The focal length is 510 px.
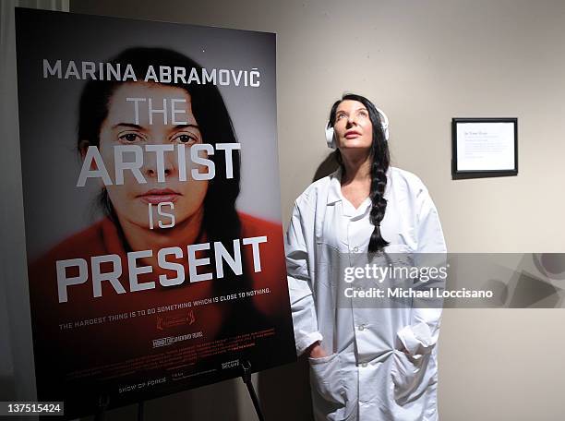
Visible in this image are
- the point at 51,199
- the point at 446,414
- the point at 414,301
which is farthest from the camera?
the point at 446,414

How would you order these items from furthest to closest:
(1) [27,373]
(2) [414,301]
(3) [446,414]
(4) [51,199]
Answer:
(3) [446,414], (2) [414,301], (1) [27,373], (4) [51,199]

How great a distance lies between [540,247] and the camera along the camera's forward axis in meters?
2.23

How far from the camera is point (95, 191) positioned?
1361 mm

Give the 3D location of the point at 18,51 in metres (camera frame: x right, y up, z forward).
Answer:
(-0.65, 0.39, 1.27)

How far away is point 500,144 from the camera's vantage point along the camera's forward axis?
2.17m

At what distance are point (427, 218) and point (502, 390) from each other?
0.94m

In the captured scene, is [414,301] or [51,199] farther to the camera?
[414,301]

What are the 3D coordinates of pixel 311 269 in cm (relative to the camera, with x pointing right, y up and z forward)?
(11, -22, 193)

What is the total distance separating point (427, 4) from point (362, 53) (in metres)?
0.34

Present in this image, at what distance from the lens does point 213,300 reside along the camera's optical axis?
152 centimetres

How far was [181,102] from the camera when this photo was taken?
148cm

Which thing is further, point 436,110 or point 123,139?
point 436,110

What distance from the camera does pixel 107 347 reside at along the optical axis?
137 cm

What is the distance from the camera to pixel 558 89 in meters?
2.20

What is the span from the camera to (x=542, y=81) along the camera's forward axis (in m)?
2.19

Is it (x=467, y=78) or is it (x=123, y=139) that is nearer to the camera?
(x=123, y=139)

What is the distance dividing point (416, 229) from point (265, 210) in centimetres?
61

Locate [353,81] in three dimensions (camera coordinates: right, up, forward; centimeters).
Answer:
(29, 53, 212)

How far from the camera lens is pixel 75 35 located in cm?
133

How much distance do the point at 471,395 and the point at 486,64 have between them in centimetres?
142

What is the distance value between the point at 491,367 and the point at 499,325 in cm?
19

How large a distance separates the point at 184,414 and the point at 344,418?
0.67 m
